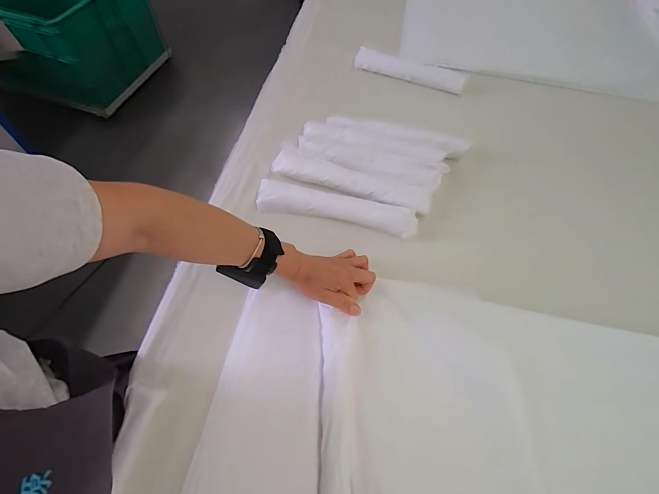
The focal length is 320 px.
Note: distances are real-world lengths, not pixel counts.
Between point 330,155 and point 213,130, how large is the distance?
135.9cm

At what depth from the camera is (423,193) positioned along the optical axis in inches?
22.12

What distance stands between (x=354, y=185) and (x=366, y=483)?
1.414 feet

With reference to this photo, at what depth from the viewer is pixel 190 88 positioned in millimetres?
1744

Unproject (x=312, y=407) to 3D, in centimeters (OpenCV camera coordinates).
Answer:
(-2.2, 20.8, 41.7)

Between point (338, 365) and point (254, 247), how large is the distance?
19.2 cm

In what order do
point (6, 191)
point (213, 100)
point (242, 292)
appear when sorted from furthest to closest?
1. point (213, 100)
2. point (242, 292)
3. point (6, 191)

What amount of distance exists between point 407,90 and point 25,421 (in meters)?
0.806

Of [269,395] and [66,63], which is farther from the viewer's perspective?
[66,63]

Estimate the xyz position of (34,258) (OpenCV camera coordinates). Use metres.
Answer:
(-0.182, 0.007, 0.198)

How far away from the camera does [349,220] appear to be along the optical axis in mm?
550

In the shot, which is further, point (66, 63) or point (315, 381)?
point (66, 63)

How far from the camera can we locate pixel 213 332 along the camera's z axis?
447 mm

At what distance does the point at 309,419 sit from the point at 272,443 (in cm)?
5.2

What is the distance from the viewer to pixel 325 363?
424 mm

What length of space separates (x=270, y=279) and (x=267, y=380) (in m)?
0.140

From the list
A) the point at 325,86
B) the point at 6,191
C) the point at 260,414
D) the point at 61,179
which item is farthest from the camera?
the point at 325,86

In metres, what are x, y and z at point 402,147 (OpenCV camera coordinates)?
(0.134, -0.184, 0.592)

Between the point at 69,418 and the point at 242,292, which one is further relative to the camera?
the point at 242,292

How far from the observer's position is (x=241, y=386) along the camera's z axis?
419 mm

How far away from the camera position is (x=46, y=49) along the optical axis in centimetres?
131.7

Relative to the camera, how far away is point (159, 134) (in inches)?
65.59

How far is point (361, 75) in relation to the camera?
77.6 centimetres
